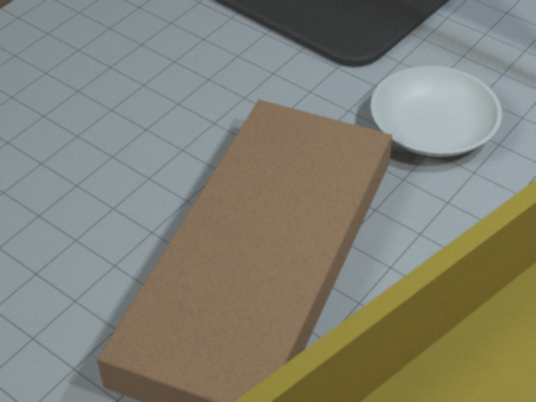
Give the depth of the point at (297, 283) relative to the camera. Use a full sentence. From the lens, the point at (297, 283) is about 573 millimetres away.
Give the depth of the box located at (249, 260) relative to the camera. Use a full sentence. From the lens, the box located at (249, 260) is about 585 millimetres away.
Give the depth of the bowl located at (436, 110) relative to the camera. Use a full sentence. From the lens, the bowl located at (436, 110) is about 713 millimetres away.
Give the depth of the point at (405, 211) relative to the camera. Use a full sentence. From the lens, the point at (405, 211) is about 651 millimetres away.
